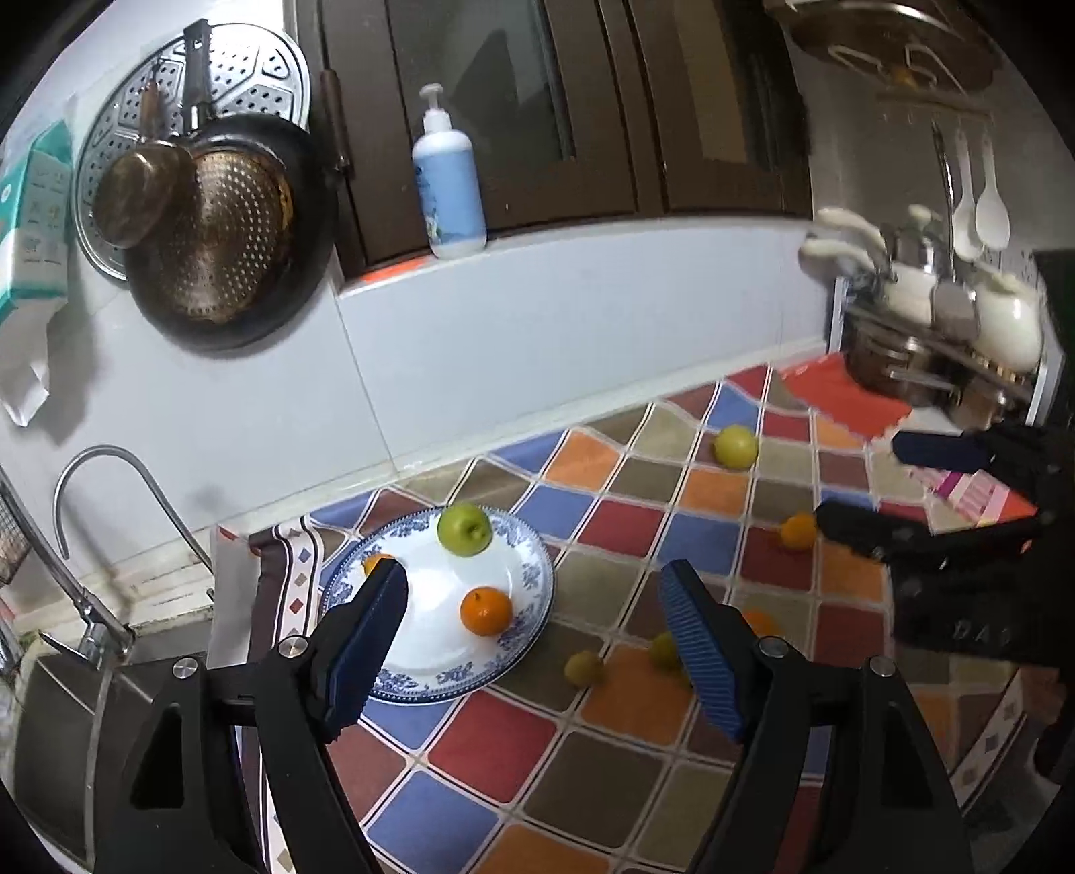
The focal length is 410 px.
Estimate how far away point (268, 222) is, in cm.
24.3
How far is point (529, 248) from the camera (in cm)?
37.5
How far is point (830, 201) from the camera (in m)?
0.478
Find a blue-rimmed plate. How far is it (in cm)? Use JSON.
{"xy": [435, 659], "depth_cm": 29.0}
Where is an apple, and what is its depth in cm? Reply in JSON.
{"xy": [464, 532], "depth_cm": 35.9}
